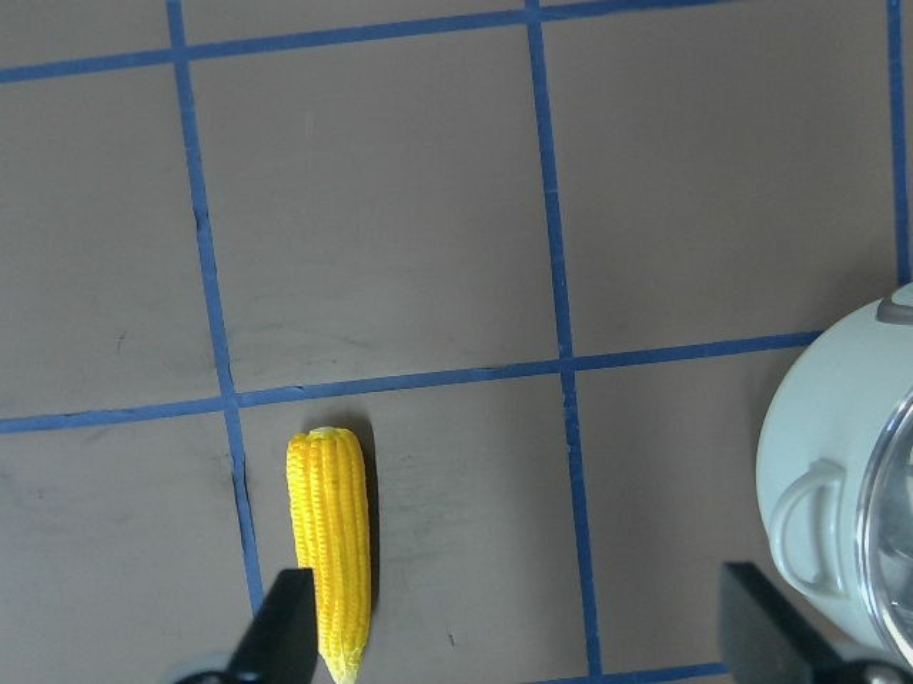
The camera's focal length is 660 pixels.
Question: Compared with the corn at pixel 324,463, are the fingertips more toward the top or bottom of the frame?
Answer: Bottom

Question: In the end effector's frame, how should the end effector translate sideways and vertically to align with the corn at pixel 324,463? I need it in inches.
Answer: Left: 3.9 inches; down: 1.8 inches

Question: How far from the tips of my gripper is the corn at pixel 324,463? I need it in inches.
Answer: Roughly 11.1 inches

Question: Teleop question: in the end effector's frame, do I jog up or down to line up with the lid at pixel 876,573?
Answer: Down

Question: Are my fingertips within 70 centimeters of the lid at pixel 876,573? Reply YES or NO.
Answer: YES

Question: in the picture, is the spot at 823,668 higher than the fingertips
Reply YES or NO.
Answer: NO

